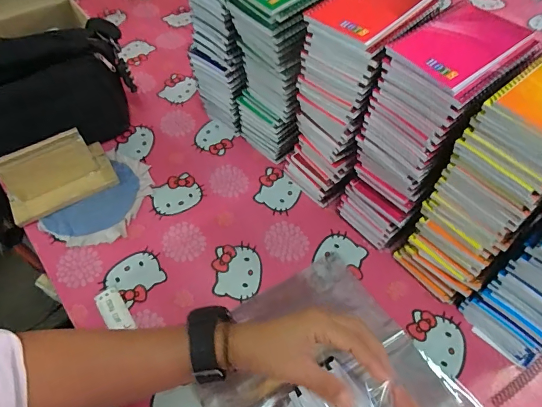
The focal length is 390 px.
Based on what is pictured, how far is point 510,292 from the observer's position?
429mm

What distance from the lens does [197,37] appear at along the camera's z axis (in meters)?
0.599

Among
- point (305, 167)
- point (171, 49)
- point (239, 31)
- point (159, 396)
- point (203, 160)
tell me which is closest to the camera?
point (159, 396)

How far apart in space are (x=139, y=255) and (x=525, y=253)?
482 mm

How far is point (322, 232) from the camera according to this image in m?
0.581

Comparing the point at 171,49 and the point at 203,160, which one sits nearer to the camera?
the point at 203,160

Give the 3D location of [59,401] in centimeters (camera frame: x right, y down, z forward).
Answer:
(-17.3, 16.3, 30.6)

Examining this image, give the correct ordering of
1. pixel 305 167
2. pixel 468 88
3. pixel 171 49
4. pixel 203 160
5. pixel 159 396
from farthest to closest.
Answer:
1. pixel 171 49
2. pixel 203 160
3. pixel 305 167
4. pixel 159 396
5. pixel 468 88

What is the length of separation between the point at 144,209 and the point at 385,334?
39.9 cm

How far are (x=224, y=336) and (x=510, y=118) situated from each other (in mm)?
306

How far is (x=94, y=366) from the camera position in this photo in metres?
0.319

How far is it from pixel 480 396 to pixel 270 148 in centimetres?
45.1

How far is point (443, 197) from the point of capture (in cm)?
43.7

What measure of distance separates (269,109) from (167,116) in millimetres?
239

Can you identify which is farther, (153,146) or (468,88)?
(153,146)

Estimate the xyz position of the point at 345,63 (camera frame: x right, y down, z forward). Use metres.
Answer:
(0.080, -0.150, 0.430)

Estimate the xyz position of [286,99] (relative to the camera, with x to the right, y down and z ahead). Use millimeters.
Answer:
(21, -142, 548)

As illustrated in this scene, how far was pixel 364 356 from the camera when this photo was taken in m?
0.308

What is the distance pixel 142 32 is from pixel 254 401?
32.24 inches

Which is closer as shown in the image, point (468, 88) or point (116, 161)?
point (468, 88)

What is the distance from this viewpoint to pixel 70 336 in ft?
1.085

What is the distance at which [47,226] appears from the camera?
23.53 inches

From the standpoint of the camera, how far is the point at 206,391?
0.460m
